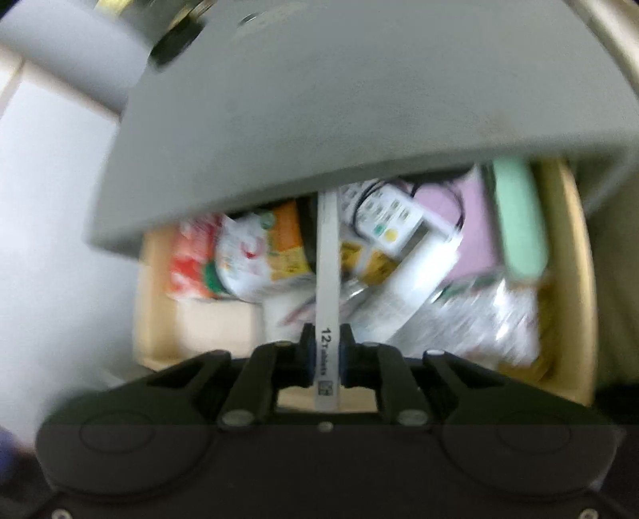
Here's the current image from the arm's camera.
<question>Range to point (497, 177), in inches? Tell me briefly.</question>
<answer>Around 6.8 inches.</answer>
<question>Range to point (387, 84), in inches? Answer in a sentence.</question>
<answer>I'd say 5.9 inches.</answer>
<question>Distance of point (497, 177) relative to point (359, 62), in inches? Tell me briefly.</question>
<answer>About 4.8 inches apart.</answer>
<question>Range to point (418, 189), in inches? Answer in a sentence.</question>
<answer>Point (418, 189) sits about 8.0 inches away.</answer>
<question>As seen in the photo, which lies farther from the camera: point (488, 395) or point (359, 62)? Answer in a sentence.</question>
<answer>My answer is point (359, 62).</answer>
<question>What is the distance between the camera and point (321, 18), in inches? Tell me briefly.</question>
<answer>Roughly 7.4 inches.</answer>
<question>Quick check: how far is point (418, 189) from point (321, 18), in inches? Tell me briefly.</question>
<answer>Roughly 6.8 inches.</answer>
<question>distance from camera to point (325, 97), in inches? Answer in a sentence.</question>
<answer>It's 6.7 inches away.</answer>
